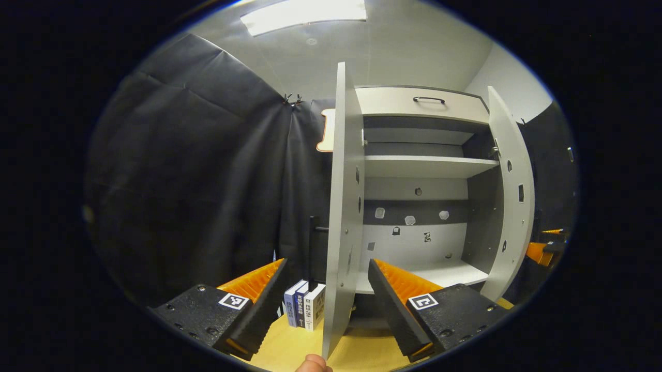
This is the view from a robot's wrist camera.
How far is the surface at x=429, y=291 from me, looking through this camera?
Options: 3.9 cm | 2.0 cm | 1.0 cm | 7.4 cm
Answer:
7.4 cm
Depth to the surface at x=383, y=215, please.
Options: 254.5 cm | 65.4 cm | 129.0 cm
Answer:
65.4 cm
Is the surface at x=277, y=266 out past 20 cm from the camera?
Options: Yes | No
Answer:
No
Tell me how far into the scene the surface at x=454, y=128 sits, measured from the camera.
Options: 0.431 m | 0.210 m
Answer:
0.431 m
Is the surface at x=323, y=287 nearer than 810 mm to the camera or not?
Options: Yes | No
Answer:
Yes
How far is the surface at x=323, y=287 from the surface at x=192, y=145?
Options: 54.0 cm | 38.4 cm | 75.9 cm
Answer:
75.9 cm
